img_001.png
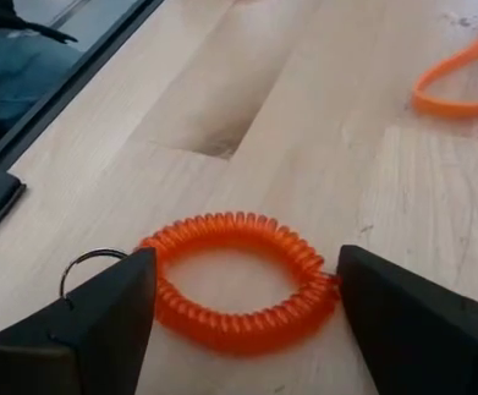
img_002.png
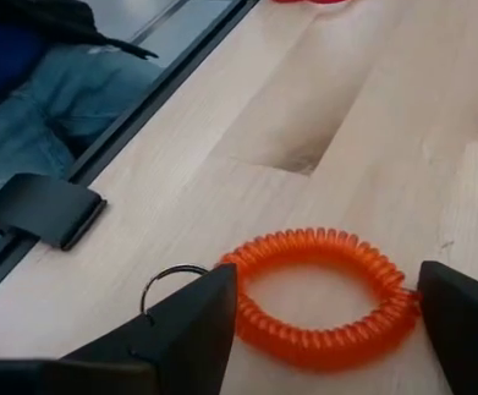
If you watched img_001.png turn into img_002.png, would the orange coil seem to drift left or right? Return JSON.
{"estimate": "right"}
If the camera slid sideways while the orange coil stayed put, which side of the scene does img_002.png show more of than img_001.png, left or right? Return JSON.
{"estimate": "left"}
